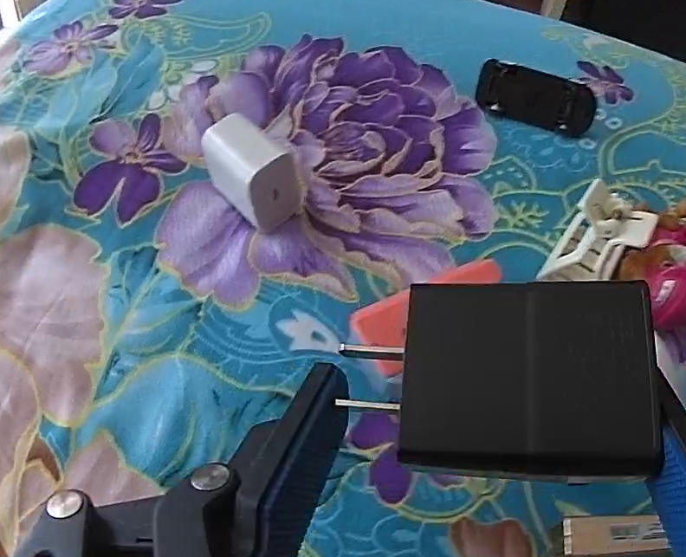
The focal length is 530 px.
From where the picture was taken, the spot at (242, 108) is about 300 millimeters away.
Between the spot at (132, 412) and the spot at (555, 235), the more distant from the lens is the spot at (555, 235).
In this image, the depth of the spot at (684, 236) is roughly 224 millimeters.
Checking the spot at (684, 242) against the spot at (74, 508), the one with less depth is the spot at (74, 508).
